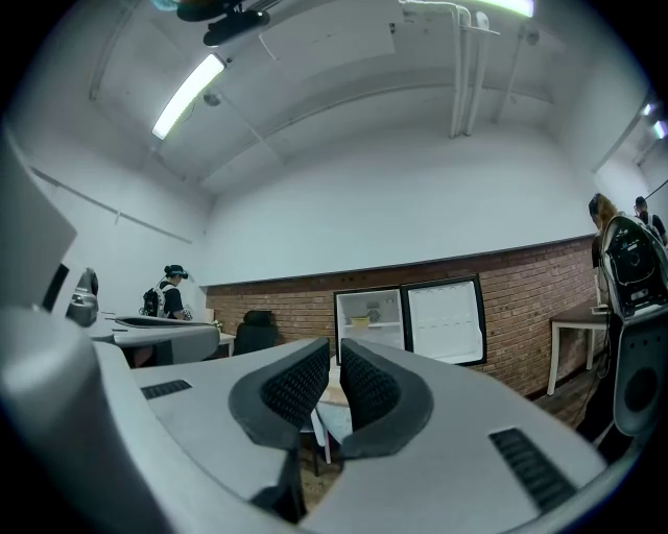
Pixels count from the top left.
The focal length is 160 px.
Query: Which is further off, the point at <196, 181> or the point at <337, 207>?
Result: The point at <196, 181>.
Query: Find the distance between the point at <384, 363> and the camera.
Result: Roughly 0.07m.
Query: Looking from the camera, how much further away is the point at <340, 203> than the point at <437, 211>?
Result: Roughly 0.34m.
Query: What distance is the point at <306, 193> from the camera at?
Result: Roughly 1.72m.
